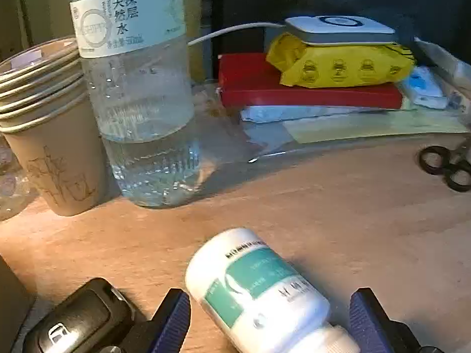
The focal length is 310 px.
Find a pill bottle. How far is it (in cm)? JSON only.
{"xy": [269, 310], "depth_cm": 10.8}
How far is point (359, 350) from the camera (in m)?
0.103
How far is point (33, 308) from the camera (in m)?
0.136
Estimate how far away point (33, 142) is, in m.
0.136
